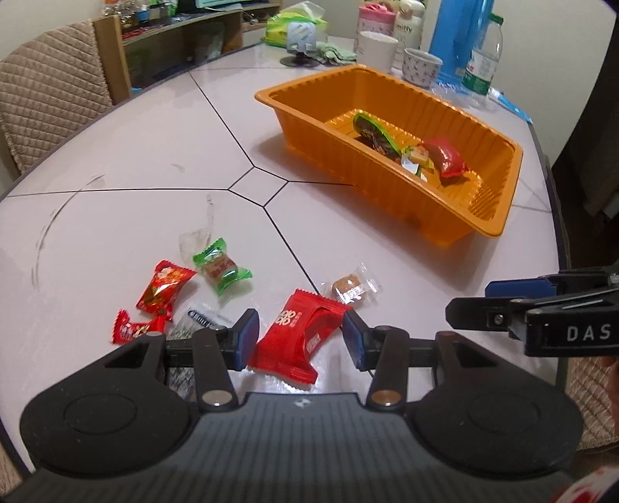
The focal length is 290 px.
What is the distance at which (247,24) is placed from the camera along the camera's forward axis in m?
1.023

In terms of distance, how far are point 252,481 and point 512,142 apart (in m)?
0.408

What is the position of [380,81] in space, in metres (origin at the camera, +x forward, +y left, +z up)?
(0.362, -0.114, 0.237)

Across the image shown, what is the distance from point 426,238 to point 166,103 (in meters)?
0.439

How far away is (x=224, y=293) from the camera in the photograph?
21.5 centimetres

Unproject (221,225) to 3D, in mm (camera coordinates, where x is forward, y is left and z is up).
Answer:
(254, 73, 17)

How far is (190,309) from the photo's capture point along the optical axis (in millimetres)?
184

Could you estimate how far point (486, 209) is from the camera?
22.7 cm

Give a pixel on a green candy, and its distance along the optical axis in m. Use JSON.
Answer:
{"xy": [222, 266], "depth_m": 0.210}

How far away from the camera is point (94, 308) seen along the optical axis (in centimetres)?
19.3

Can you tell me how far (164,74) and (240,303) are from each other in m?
1.305

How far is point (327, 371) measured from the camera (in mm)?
185

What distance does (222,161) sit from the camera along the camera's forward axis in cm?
31.0

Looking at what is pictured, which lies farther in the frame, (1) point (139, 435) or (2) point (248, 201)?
(2) point (248, 201)

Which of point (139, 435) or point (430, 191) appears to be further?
point (430, 191)

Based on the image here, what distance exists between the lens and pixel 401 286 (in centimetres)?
22.9

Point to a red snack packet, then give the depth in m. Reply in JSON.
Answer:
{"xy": [288, 348], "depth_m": 0.163}

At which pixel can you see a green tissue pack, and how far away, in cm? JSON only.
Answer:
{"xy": [276, 29], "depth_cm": 58.4}

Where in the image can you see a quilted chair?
[46, 85]

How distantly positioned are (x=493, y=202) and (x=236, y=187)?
0.252 m

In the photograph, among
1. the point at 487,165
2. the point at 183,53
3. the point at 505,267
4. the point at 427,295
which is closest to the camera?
the point at 427,295
